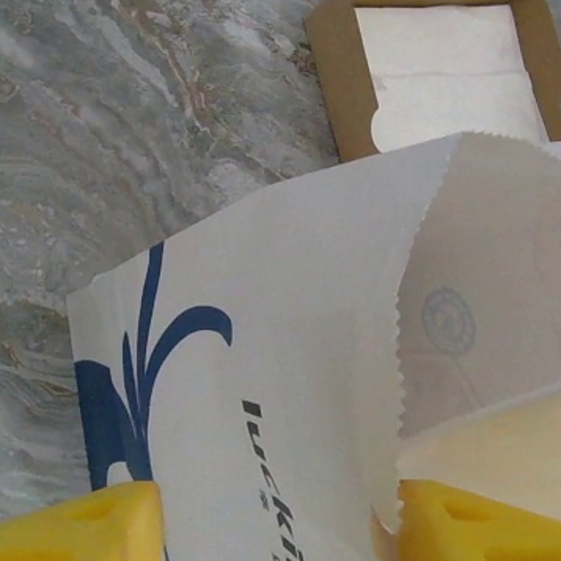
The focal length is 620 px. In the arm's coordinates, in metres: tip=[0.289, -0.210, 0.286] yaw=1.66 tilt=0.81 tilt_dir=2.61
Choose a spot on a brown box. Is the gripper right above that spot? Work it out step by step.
Brown box: at (332, 24)
Spot straight below the gripper: (8, 431)
Error right in the image ≈ 0.182 m
Error up in the image ≈ 0.270 m
Image right, in the arm's axes = (cos(yaw), sin(yaw)) = (cos(1.66), sin(1.66)) = (-0.089, 0.996)
Image up, in the arm's axes = (-sin(yaw), cos(yaw)) = (-0.996, -0.089)
Move = error right × image right + error up × image up = 0.182 × (-0.089, 0.996) + 0.270 × (-0.996, -0.089) = (-0.285, 0.157) m
Target = tip + move = (0.289, -0.210) + (-0.285, 0.157) = (0.004, -0.053) m
Distance to move = √((-0.285)² + 0.157²) = 0.325 m
Lined up (within 0.02 m)? 0.325 ≥ 0.02, so no
